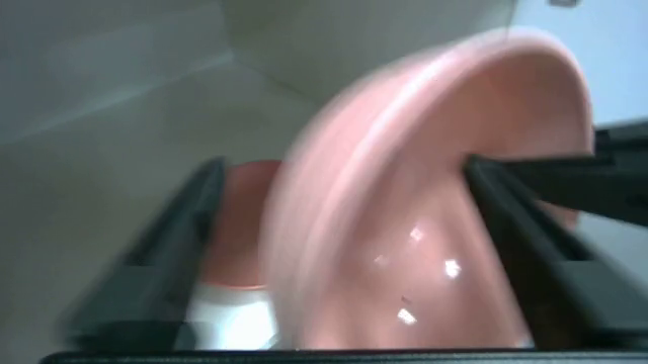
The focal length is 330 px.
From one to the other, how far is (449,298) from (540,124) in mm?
99

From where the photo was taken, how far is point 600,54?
0.860 feet

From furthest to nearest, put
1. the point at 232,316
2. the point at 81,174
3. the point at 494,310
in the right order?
1. the point at 81,174
2. the point at 232,316
3. the point at 494,310

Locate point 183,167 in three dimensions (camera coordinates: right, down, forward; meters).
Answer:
(-0.191, -0.027, 0.456)

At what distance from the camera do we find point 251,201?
37.8 cm

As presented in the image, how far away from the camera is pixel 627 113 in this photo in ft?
0.894

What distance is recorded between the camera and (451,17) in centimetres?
32.0

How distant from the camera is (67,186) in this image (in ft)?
1.375

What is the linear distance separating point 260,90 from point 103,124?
0.857 ft

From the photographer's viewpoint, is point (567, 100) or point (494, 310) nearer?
point (567, 100)

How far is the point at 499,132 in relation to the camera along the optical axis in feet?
0.537

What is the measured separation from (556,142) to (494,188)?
7.0 centimetres

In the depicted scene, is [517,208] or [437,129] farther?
[437,129]

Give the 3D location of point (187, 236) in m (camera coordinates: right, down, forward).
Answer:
(-0.040, 0.014, 0.099)

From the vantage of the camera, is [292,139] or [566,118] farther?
[292,139]

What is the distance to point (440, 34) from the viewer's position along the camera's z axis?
0.336 meters

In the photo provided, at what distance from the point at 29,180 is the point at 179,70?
327 millimetres

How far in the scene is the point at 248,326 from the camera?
0.288m

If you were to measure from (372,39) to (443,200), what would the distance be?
28.5cm

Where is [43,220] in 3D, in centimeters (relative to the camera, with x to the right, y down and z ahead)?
(-31.8, 3.8, 37.6)

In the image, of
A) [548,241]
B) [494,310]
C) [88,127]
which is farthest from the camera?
[88,127]

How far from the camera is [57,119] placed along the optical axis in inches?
21.02

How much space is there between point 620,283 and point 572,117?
0.100 m
